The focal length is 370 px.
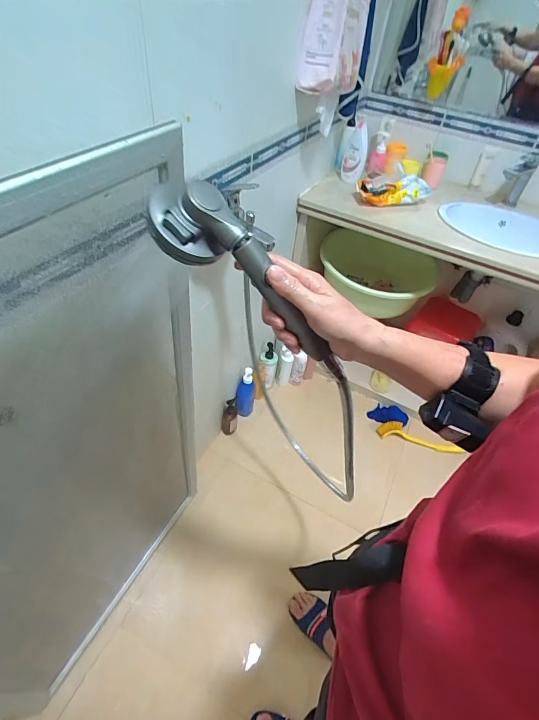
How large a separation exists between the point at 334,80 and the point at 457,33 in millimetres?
601

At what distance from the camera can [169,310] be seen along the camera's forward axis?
2.059 feet

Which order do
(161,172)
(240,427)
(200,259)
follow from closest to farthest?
(200,259), (161,172), (240,427)

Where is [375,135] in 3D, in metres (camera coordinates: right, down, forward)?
(0.395, -0.835, 1.368)

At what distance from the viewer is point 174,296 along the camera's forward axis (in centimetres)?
61.1

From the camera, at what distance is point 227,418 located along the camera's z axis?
142.4cm

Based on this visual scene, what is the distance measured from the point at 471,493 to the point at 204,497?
3.628 feet

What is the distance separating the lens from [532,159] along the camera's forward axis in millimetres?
1218

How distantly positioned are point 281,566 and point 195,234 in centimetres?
113.6

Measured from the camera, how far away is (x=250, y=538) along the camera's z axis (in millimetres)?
1209

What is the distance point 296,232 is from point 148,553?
3.827 feet

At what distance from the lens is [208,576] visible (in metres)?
1.133

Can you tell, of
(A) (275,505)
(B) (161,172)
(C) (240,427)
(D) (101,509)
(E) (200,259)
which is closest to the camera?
(E) (200,259)

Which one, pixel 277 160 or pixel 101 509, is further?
pixel 277 160

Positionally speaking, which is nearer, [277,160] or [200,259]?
[200,259]

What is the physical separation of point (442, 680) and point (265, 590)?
3.570 ft

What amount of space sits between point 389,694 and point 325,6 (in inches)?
42.58

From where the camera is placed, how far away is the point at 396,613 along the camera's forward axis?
11.92 inches

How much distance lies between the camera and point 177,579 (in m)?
1.109

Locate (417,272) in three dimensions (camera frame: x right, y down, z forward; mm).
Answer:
(661, -390, 1648)

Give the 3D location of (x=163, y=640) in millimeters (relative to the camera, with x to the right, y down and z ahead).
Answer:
(-293, 778, 1021)

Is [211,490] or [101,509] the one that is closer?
[101,509]

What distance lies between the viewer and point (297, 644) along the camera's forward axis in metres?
1.048
